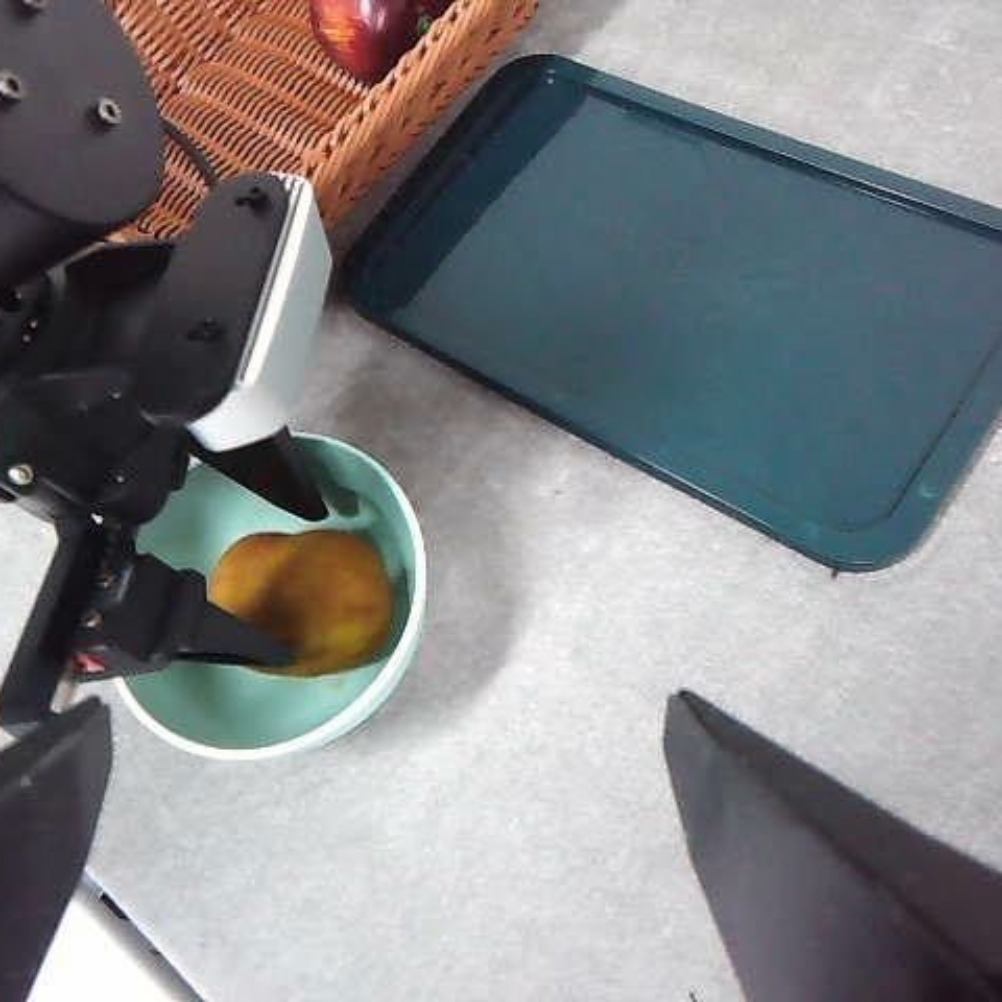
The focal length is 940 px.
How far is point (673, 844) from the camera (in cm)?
31.5
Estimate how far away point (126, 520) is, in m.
0.271
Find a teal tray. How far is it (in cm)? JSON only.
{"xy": [706, 295], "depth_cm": 39.2}
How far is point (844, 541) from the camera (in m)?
0.336
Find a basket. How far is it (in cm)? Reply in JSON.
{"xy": [291, 94], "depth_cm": 49.0}
